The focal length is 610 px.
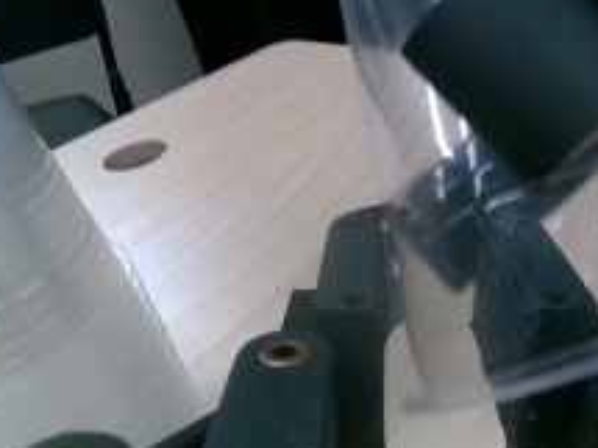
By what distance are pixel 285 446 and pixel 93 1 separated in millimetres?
1138

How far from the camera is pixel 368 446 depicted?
81 millimetres

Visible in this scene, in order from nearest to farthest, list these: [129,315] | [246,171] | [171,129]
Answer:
[129,315]
[246,171]
[171,129]

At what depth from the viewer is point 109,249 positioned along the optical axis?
18.6 centimetres

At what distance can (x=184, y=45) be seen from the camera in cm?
179.7

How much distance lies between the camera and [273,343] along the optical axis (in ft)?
0.246

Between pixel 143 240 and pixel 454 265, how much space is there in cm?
31.5

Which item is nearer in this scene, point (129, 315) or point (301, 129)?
point (129, 315)

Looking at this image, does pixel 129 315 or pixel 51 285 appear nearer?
pixel 51 285

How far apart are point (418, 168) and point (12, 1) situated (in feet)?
3.364

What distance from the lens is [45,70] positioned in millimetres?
1492

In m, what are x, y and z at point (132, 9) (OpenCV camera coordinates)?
(-0.440, -0.574, 1.675)

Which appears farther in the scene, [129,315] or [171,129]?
[171,129]

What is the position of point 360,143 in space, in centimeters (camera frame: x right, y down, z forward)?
(4.4, -5.7, 42.8)

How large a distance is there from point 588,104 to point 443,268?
0.118 ft

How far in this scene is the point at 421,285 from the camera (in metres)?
0.091

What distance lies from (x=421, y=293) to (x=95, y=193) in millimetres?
393

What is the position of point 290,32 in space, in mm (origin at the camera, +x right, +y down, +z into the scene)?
(-16, -450, 1423)

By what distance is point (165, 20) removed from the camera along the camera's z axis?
1.742 meters

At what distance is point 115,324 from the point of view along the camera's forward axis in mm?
176

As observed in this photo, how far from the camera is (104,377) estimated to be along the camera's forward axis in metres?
0.174

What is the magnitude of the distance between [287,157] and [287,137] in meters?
0.034

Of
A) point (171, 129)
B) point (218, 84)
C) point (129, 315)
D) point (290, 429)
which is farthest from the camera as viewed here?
point (218, 84)
